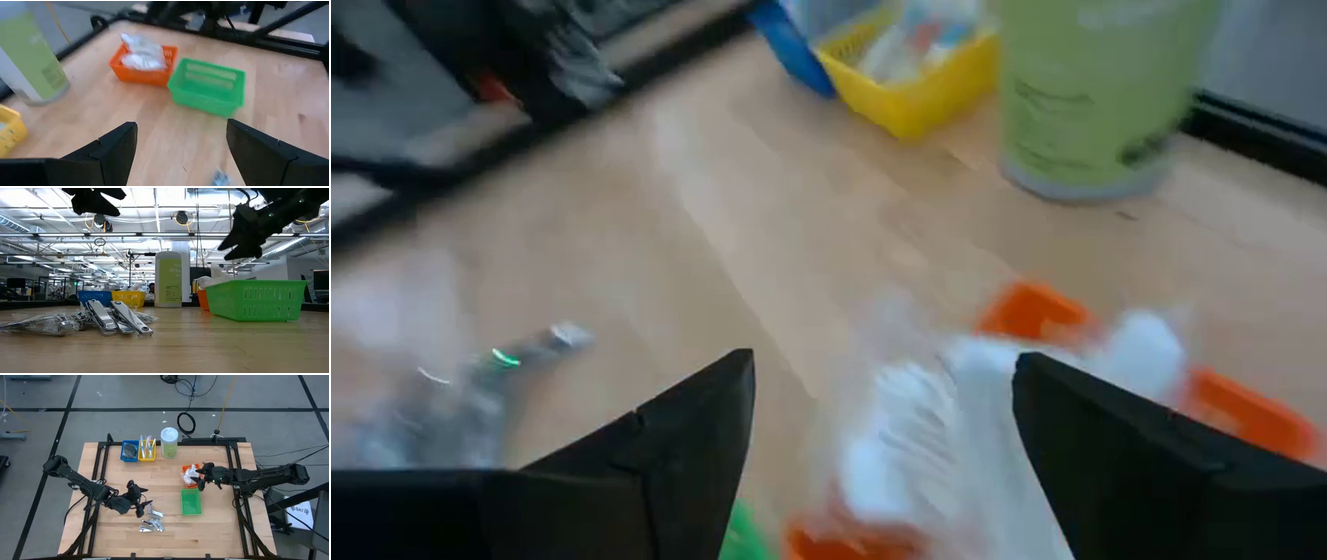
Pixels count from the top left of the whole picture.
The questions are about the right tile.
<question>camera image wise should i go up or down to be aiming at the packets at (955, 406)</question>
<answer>down</answer>
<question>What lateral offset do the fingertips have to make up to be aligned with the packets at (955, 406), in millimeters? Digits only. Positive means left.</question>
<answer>-32</answer>
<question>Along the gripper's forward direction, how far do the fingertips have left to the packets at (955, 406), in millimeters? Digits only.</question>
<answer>47</answer>
